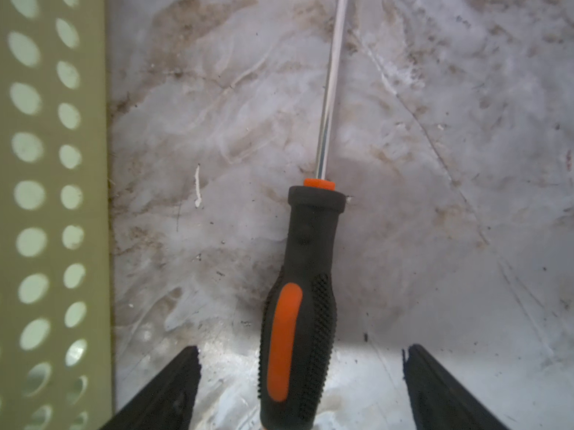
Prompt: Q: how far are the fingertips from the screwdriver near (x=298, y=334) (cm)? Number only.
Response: 1.1

